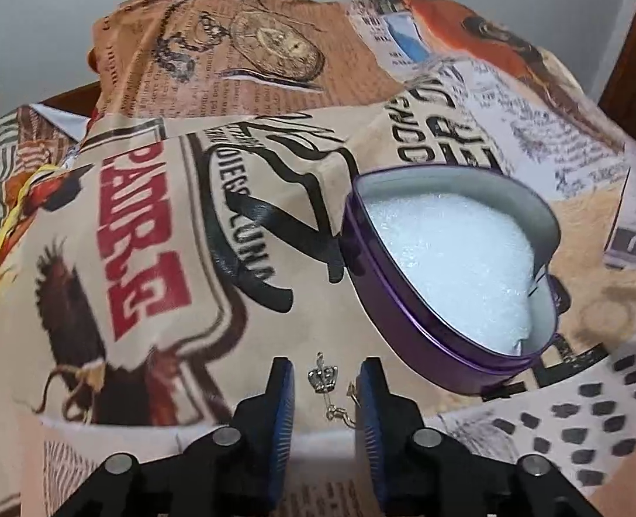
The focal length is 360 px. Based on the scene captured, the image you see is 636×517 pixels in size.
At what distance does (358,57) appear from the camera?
462 mm

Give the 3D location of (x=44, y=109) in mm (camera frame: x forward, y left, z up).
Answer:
(530, 559, 313)

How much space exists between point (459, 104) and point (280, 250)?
0.21 meters

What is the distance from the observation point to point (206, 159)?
0.568 ft

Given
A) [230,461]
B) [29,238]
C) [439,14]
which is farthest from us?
[439,14]

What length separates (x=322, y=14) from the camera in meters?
0.53

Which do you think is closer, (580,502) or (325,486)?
(580,502)

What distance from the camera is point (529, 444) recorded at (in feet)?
0.35

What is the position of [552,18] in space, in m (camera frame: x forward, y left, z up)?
(1.171, -1.119, 1.196)

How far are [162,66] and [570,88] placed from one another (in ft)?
1.96

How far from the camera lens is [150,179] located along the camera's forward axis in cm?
16.1

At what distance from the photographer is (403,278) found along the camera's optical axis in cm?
11.8

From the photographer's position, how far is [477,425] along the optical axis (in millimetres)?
116

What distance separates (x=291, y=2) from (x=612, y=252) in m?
0.60

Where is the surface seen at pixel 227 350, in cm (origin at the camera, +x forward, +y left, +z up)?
(12.2, 3.2, -3.2)

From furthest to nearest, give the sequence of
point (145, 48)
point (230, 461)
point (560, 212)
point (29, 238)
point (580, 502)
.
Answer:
point (145, 48) > point (560, 212) > point (29, 238) > point (230, 461) > point (580, 502)

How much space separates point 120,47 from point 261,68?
7.06 inches

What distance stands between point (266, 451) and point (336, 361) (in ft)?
0.20

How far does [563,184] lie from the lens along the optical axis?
0.21m

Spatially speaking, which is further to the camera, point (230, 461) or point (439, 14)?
point (439, 14)

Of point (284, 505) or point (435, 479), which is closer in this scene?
point (435, 479)

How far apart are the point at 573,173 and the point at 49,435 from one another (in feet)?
1.16

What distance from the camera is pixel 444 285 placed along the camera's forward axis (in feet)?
0.43
